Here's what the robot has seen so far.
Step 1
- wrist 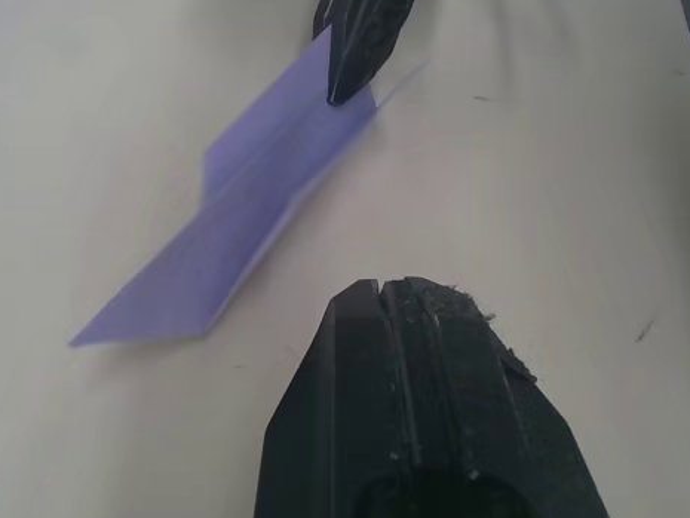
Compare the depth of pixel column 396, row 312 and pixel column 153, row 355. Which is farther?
pixel column 153, row 355
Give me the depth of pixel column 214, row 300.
19.6 centimeters
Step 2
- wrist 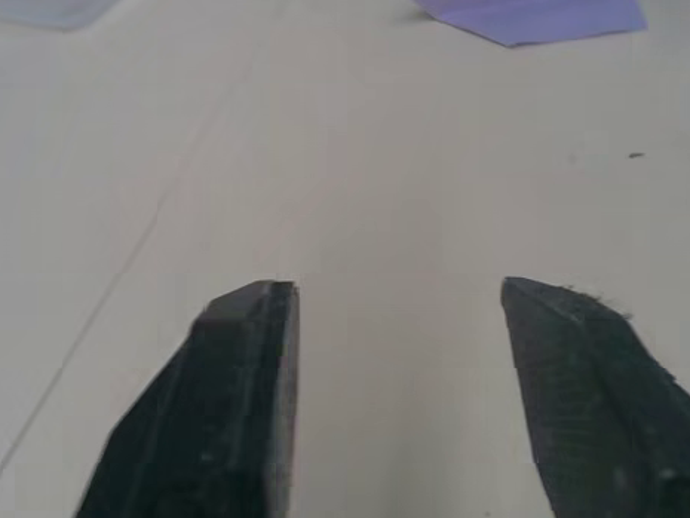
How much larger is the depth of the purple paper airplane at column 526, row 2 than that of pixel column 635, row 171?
7.8 centimeters
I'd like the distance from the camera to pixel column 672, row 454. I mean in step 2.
5.9 centimeters
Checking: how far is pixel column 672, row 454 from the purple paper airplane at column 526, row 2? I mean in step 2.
33.1 centimeters
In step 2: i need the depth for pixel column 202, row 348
7.0 centimeters
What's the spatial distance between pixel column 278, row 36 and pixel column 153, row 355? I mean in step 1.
15.0 centimeters
